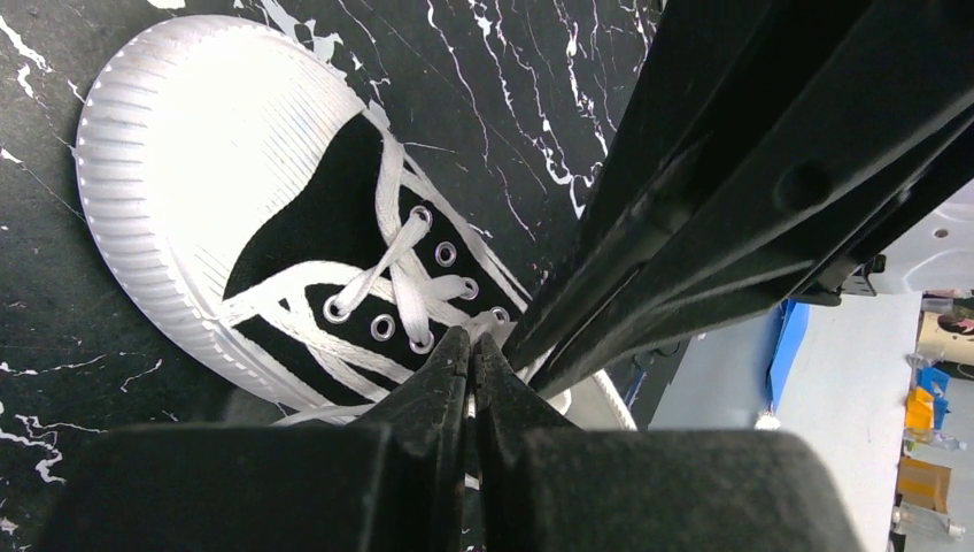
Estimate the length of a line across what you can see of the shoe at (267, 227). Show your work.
Physical span ≈ 9.1 cm
Opposite edges: (155, 325), (384, 127)
Span in the image = sqrt((384 - 155)^2 + (325 - 127)^2) = 303 px
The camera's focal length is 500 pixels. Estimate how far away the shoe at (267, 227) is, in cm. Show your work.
Distance = focal length * physical span / span in the image = 500 * 9.1 / 303 = 15.0 cm
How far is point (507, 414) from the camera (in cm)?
8.4
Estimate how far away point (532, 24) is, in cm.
27.6
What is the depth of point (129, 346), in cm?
15.0
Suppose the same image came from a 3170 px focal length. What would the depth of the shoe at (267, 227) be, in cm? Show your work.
Distance = focal length * physical span / span in the image = 3170 * 9.1 / 303 = 95.2 cm
